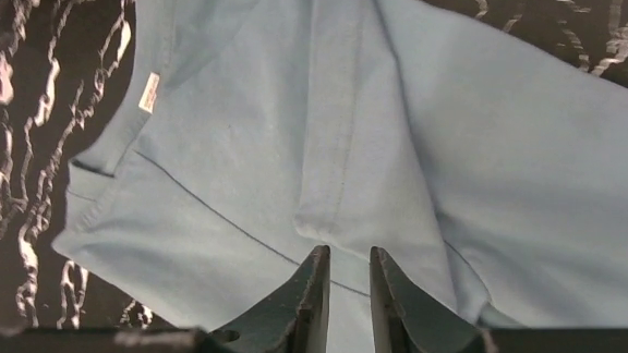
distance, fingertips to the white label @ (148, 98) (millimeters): 215
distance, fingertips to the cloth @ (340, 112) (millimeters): 118
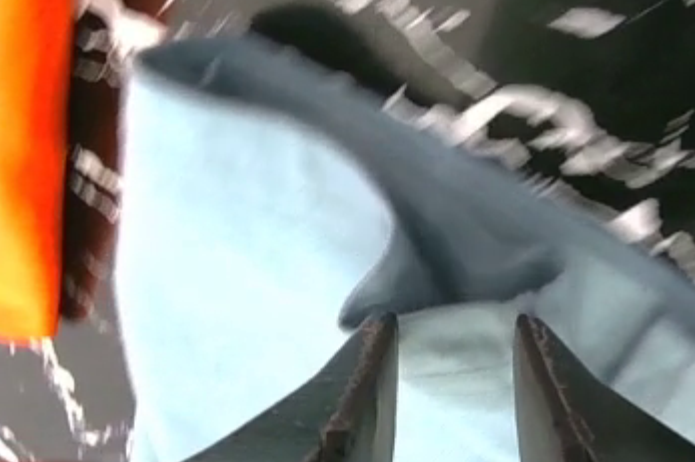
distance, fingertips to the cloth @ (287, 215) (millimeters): 52
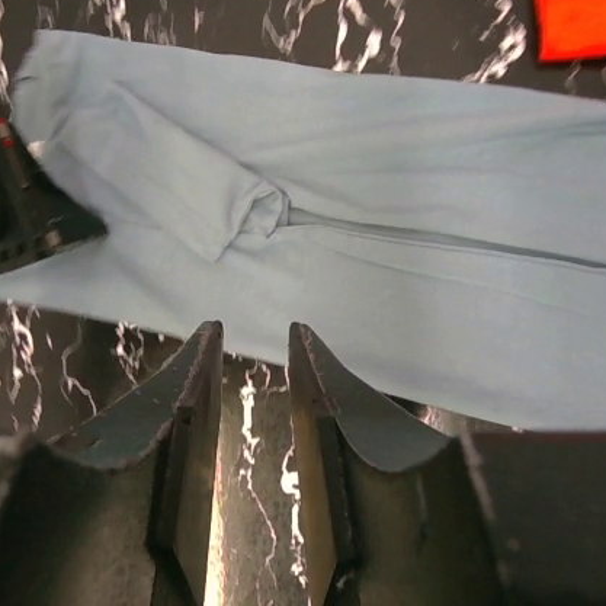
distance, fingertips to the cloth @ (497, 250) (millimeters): 310
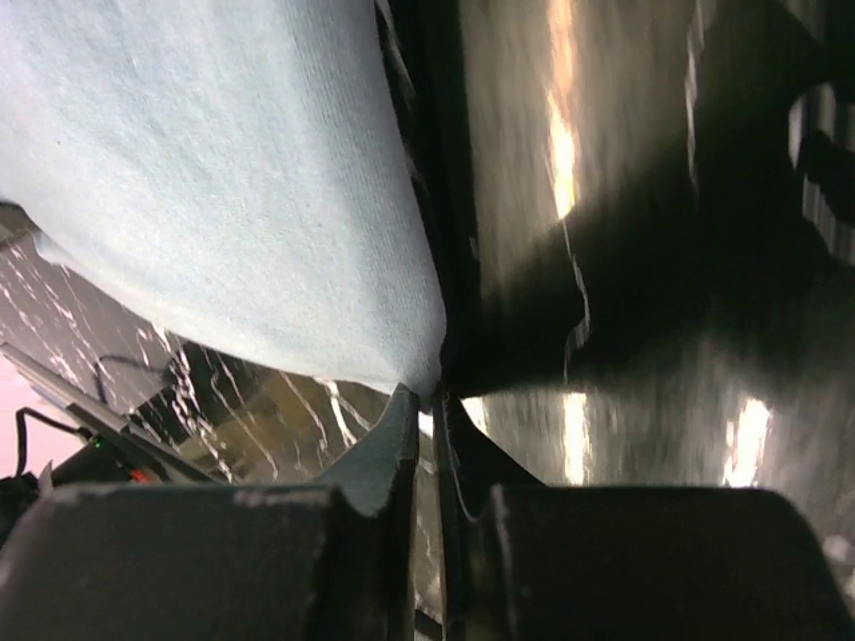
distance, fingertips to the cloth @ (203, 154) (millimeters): 90
